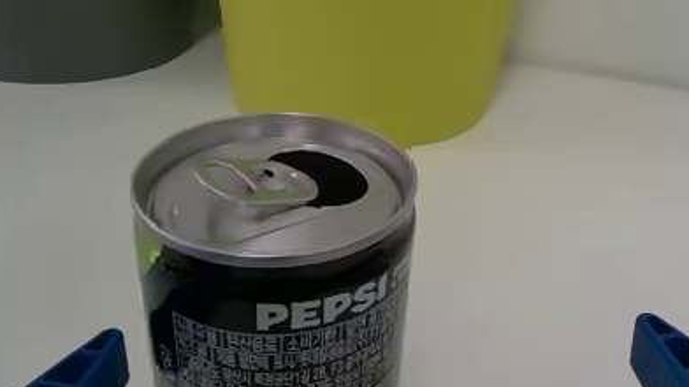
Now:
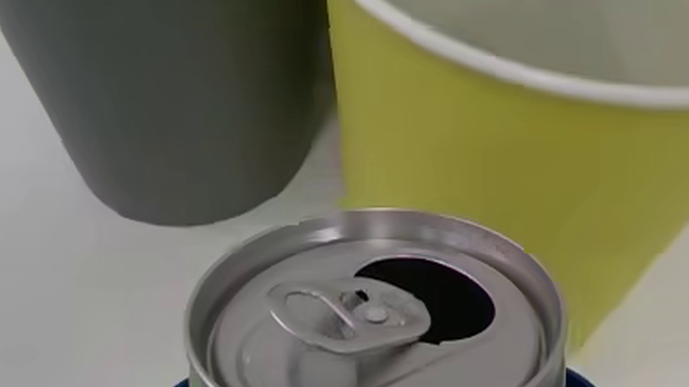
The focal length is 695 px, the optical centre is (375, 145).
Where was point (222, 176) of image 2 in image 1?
[91, 11]
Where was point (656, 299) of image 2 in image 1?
[528, 106]
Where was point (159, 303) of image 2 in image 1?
[17, 121]
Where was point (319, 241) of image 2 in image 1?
moved
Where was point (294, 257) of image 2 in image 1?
moved
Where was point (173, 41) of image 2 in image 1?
out of view
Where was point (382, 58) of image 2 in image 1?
out of view
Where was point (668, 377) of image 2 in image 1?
[546, 142]
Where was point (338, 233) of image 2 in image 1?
moved
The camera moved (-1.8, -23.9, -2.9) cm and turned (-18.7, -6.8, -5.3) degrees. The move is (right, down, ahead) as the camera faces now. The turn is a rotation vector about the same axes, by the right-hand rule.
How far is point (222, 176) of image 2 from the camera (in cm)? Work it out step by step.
Same point in image 1: (91, 11)
Lens distortion: small
Without the rotation = (91, 11) rotated by (18.7, 6.8, 5.3) degrees = (179, -264)
Parallax in y = -264 − 176 = -440 px
Pixels from centre = -264 − 145 = -409 px
Depth = (focal length × move down − pixels from centre × move ahead) / parallax = (695 × (-23.9) − (-409) × (-2.9)) / (-440) = (-16610.5 − 1186.1) / (-440) = -17796.6 / (-440) = 40.4 cm
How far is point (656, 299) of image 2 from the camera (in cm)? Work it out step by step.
Same point in image 1: (528, 106)
Lens distortion: small
Without the rotation = (528, 106) rotated by (18.7, 6.8, 5.3) degrees = (647, -120)
Parallax in y = -120 − 299 = -419 px
Pixels from centre = -120 − 145 = -265 px
Depth = (focal length × move down − pixels from centre × move ahead) / parallax = (695 × (-23.9) − (-265) × (-2.9)) / (-419) = (-16610.5 − 768.5) / (-419) = -17379 / (-419) = 41.5 cm
